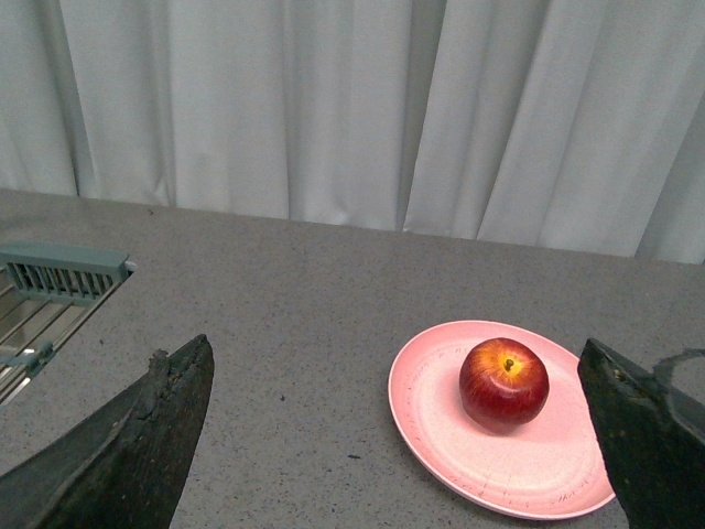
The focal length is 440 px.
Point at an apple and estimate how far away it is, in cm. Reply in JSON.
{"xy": [502, 374], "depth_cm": 39.1}
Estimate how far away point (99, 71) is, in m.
0.677
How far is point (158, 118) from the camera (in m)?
0.728
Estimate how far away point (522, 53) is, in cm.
60.0
